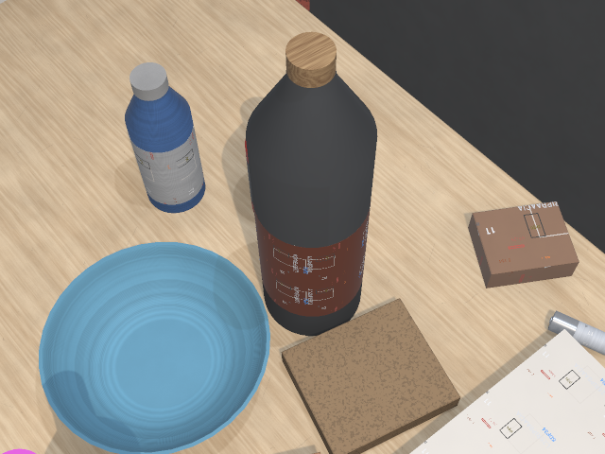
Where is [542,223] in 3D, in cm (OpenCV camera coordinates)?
(21.7, -0.3, 75.8)

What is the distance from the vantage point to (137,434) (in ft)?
2.205

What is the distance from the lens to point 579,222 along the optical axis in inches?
45.89

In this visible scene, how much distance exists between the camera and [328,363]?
0.698 metres

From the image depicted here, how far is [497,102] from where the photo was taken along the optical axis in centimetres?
115.1

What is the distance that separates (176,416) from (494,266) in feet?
0.994

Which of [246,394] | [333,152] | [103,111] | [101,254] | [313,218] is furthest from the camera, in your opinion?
[103,111]

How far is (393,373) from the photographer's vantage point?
69.3 centimetres

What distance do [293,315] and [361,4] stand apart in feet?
2.328

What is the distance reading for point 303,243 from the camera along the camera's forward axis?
0.597 meters

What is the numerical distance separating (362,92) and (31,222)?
0.359 m

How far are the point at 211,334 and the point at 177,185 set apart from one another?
0.140m

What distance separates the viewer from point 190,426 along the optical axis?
0.677 m

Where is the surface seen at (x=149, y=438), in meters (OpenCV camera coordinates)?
(-0.122, 0.169, 0.668)

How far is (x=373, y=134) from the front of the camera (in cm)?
55.1

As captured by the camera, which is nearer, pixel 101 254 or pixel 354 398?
pixel 354 398

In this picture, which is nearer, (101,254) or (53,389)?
(53,389)
